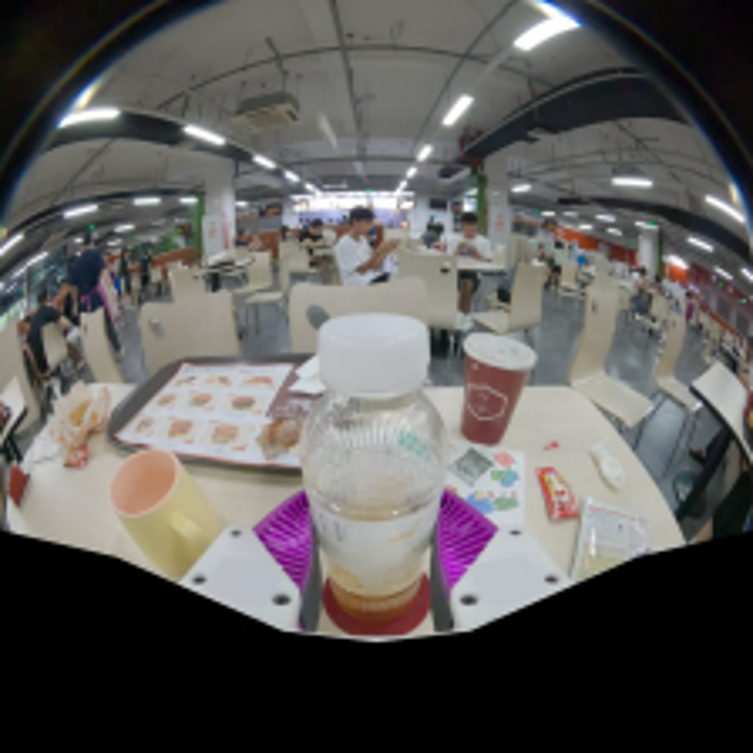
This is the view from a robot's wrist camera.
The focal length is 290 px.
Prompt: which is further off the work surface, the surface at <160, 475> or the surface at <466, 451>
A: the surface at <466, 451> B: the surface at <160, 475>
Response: B

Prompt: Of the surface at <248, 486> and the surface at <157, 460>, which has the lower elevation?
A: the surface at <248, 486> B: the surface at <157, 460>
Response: A

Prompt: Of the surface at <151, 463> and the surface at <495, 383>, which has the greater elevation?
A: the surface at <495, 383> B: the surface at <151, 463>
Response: A

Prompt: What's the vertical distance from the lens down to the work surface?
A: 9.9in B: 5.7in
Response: A

